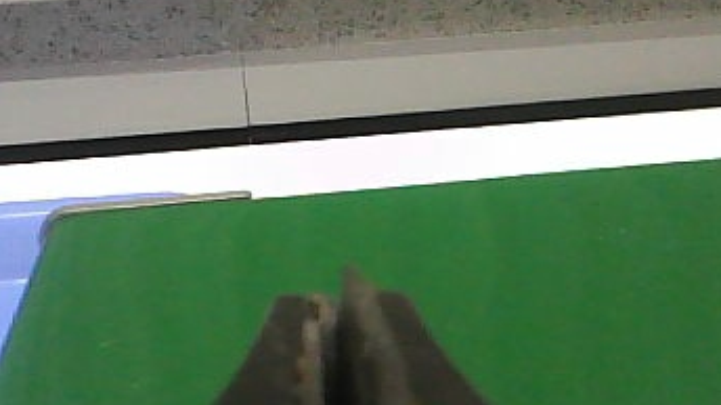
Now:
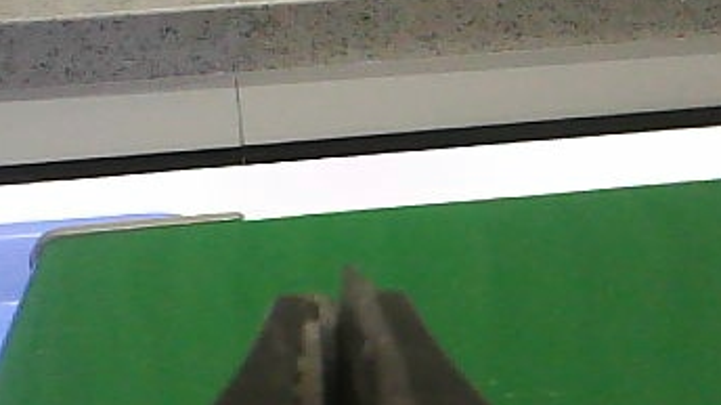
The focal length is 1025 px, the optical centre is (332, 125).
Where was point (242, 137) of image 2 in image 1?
[248, 117]
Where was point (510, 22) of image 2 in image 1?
[518, 2]
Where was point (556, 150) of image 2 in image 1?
[563, 130]
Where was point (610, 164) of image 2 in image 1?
[618, 145]
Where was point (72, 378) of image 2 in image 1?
[81, 354]
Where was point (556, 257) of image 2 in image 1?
[564, 235]
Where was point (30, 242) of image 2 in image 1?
[38, 220]
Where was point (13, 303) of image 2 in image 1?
[22, 281]
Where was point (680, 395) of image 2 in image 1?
[689, 372]
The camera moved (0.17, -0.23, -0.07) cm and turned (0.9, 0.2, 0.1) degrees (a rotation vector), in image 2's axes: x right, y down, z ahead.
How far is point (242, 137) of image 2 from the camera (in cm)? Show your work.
In image 1: (248, 117)
Lens distortion: small
Corrected for the turn = (248, 117) rotated by (-0.9, -0.2, -0.1) degrees = (244, 133)
Disparity in y = 133 - 137 = -4 px, too small to triangulate
Estimated depth ≈ 59.1 cm
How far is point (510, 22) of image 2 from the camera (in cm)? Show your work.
In image 1: (518, 2)
Lens distortion: small
Corrected for the turn = (518, 2) rotated by (-0.9, -0.2, -0.1) degrees = (514, 18)
Disparity in x = 514 - 510 = 4 px, too small to triangulate
Estimated depth ≈ 55.6 cm
